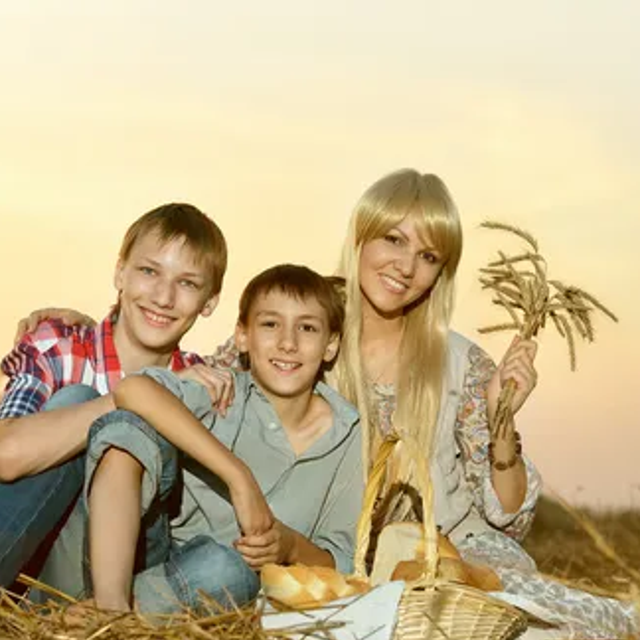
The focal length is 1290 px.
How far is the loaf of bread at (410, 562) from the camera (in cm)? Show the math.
Opposite edges: (369, 576), (502, 584)
True span: about 34.0 cm
Apparent span = sqrt((502 - 369)^2 + (584 - 576)^2) = 133 px
Depth = focal length * true span / apparent span = 1290 * 34.0 / 133 = 329.8 cm
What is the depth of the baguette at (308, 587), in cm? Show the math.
Opposite edges: (260, 587), (370, 587)
True span: about 24.9 cm
Apparent span = 370 - 260 = 110 px
Depth = focal length * true span / apparent span = 1290 * 24.9 / 110 = 292.0 cm
